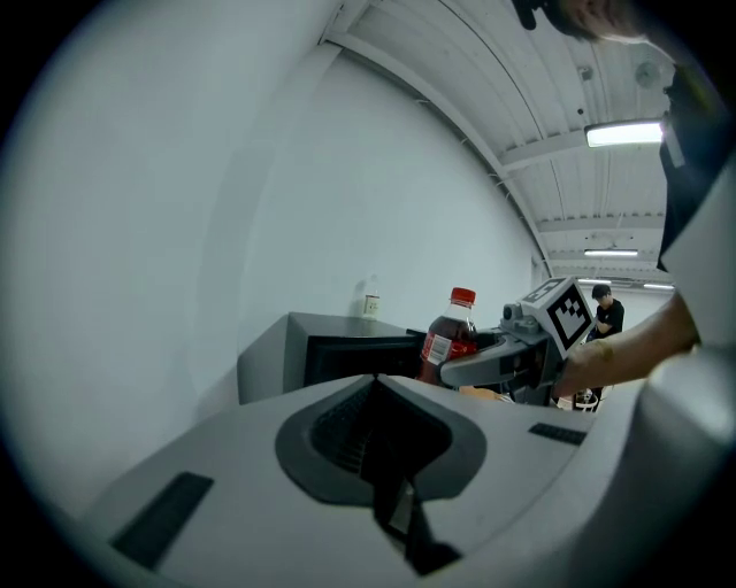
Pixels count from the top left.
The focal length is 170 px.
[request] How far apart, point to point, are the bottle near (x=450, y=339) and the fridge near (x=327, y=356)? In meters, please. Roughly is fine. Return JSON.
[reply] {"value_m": 0.28}
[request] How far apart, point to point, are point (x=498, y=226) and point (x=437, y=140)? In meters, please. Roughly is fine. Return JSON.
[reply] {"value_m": 1.22}
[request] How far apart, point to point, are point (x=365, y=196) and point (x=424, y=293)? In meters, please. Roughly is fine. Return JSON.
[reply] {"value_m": 0.65}
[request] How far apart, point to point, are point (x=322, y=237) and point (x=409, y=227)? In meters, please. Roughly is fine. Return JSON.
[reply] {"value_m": 0.52}
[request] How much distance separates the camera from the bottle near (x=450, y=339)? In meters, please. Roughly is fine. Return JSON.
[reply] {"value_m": 0.17}
